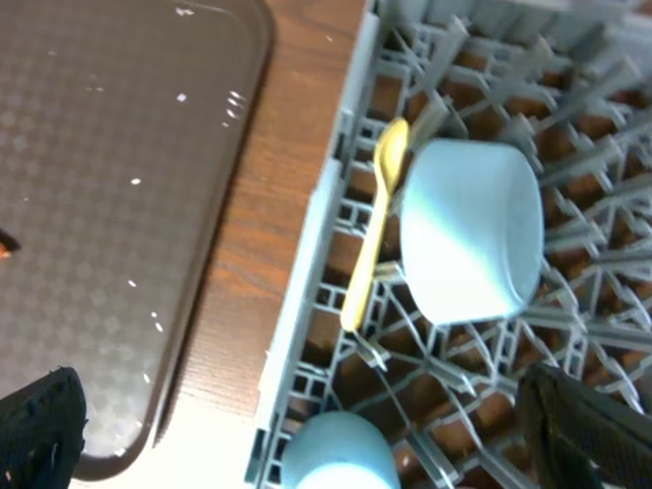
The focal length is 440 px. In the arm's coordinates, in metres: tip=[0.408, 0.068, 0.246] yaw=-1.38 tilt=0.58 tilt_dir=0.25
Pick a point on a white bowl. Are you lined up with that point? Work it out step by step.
White bowl: pixel (473, 212)
Going straight down, the gripper lands at: (305, 337)
Gap right in the picture ≈ 0.088 m
Gap up in the picture ≈ 0.071 m
Picture right, in the arm's axes = (cos(yaw), sin(yaw)) = (cos(-1.38), sin(-1.38)) = (0.190, -0.982)
Picture up, in the arm's axes = (-sin(yaw), cos(yaw)) = (0.982, 0.190)
Move = gap right * picture right + gap up * picture up = 0.088 * (0.190, -0.982) + 0.071 * (0.982, 0.190) = (0.086, -0.073) m
Goal = tip + move = (0.408, 0.068) + (0.086, -0.073) = (0.494, -0.005) m
Length of the move = sqrt(0.086^2 + (-0.073)^2) = 0.113 m
Lined up (within 0.02 m)? 0.113 >= 0.02, so no
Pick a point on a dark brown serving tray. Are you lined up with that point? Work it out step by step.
Dark brown serving tray: pixel (61, 131)
Going straight down, the gripper lands at: (305, 337)
Gap right in the picture ≈ -0.207 m
Gap up in the picture ≈ 0.167 m
Picture right, in the arm's axes = (cos(yaw), sin(yaw)) = (cos(-1.38), sin(-1.38)) = (0.190, -0.982)
Picture up, in the arm's axes = (-sin(yaw), cos(yaw)) = (0.982, 0.190)
Move = gap right * picture right + gap up * picture up = -0.207 * (0.190, -0.982) + 0.167 * (0.982, 0.190) = (0.125, 0.235) m
Goal = tip + move = (0.408, 0.068) + (0.125, 0.235) = (0.533, 0.303) m
Length of the move = sqrt(0.125^2 + 0.235^2) = 0.266 m
Lined up (within 0.02 m)? 0.266 >= 0.02, so no
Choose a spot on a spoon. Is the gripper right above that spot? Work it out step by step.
Spoon: pixel (391, 147)
Going straight down, the gripper lands at: (305, 337)
Gap right in the picture ≈ 0.062 m
Gap up in the picture ≈ 0.138 m
Picture right, in the arm's axes = (cos(yaw), sin(yaw)) = (cos(-1.38), sin(-1.38)) = (0.190, -0.982)
Picture up, in the arm's axes = (-sin(yaw), cos(yaw)) = (0.982, 0.190)
Move = gap right * picture right + gap up * picture up = 0.062 * (0.190, -0.982) + 0.138 * (0.982, 0.190) = (0.147, -0.035) m
Goal = tip + move = (0.408, 0.068) + (0.147, -0.035) = (0.555, 0.033) m
Length of the move = sqrt(0.147^2 + (-0.035)^2) = 0.151 m
Lined up (within 0.02 m)? 0.151 >= 0.02, so no
